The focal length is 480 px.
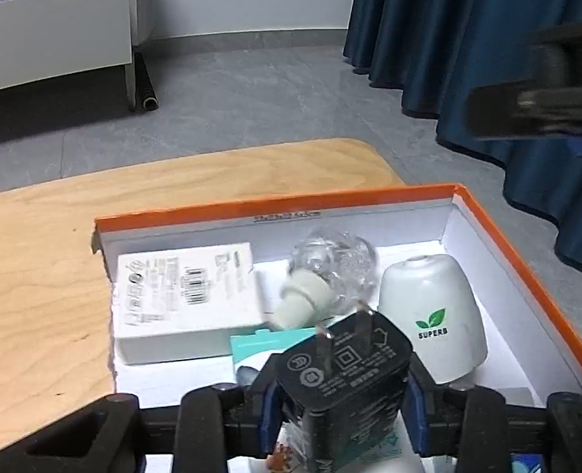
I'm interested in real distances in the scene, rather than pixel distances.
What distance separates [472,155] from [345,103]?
419 mm

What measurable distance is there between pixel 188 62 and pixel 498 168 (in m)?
1.085

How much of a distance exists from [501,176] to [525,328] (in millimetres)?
1040

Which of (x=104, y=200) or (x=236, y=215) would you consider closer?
(x=236, y=215)

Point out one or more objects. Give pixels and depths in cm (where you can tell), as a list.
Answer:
- glass bulb (330, 267)
- black charger (343, 386): 11.2 cm
- orange box (532, 280)

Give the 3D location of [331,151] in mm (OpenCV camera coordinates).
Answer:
(35, -76, 422)

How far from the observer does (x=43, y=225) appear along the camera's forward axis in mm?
321

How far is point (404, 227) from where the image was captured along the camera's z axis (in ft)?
1.050

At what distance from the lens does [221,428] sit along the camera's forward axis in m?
0.085

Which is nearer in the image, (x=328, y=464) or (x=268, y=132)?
(x=328, y=464)

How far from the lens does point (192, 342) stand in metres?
0.238

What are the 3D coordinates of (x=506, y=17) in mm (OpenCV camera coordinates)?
(498, -531, 965)

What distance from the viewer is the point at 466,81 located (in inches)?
44.03

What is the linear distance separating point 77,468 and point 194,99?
140.6 centimetres

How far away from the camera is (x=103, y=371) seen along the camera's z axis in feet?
0.778

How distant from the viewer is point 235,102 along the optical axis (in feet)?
4.481

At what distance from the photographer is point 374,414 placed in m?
0.124

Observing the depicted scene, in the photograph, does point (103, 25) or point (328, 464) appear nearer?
point (328, 464)
